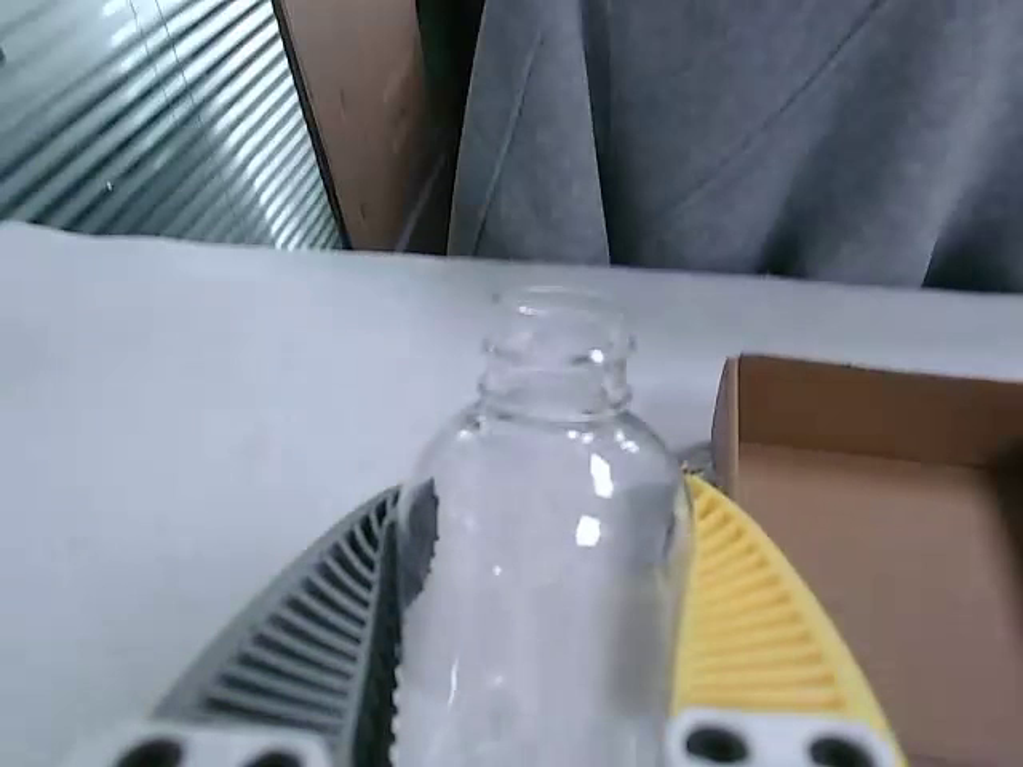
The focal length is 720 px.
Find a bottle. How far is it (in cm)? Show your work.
Pixel: (541, 536)
Opposite edges: (398, 526), (681, 528)
Size in pixels = sqrt((681 - 398)^2 + (528 - 526)^2) = 283 px
True size ≈ 4.3 cm
Depth = focal length * true size / size in pixels = 720 * 4.3 / 283 = 10.9 cm
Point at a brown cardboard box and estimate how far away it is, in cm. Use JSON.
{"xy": [883, 478], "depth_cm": 34.4}
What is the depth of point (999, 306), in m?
0.432
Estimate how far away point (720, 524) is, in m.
0.116
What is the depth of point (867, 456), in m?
0.354
